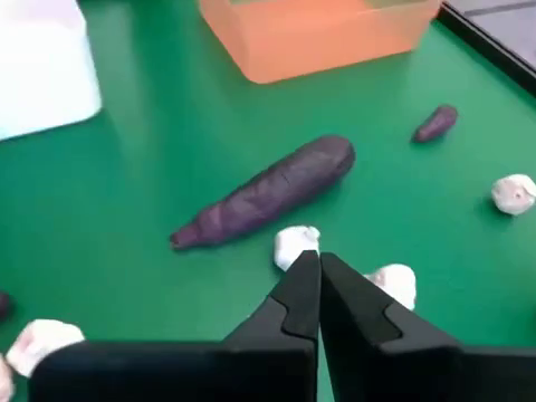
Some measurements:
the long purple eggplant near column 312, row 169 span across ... 0.03 m.
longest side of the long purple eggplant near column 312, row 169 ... 0.15 m.
